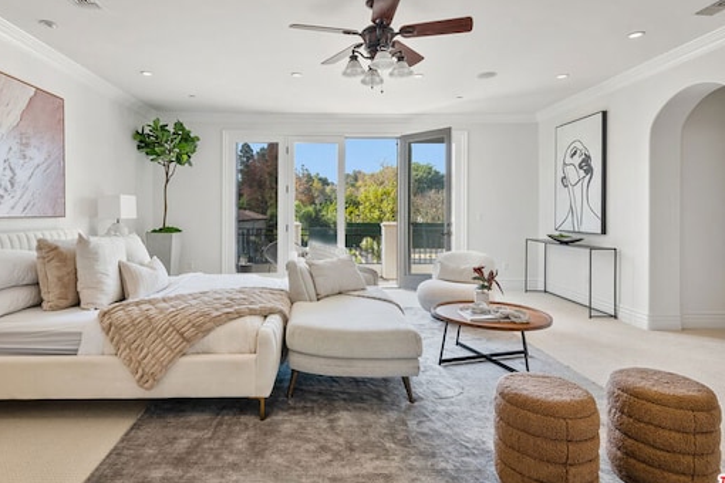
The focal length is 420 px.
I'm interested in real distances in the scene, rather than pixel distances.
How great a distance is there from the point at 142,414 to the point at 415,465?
1.59 meters

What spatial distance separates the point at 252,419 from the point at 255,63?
316cm

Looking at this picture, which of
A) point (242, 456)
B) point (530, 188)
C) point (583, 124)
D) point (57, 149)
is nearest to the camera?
point (242, 456)

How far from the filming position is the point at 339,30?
103 inches

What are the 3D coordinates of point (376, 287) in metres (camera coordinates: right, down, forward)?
(0.11, 0.42, 4.01)

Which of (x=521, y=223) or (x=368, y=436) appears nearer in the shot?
(x=368, y=436)

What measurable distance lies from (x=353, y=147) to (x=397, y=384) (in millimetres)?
4264

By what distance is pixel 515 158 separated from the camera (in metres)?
6.61

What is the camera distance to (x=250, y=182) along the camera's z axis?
6.18m

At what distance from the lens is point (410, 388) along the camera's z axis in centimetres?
273

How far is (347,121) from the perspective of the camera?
20.7 feet

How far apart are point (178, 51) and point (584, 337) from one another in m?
4.63

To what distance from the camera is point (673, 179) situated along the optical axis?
457 cm

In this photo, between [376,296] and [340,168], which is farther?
[340,168]

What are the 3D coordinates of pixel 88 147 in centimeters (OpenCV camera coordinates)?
(-292, -101, 425)

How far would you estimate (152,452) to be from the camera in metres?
2.07

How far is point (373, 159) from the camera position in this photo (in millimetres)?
6658

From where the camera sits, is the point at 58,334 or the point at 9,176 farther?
the point at 9,176

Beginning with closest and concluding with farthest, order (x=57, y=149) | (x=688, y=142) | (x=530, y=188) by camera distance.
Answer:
(x=57, y=149), (x=688, y=142), (x=530, y=188)

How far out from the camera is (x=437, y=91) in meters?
5.17

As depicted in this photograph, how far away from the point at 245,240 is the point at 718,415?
5.46 meters

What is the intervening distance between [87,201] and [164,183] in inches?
70.3

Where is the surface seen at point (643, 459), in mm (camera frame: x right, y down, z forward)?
(1177, 917, 1959)
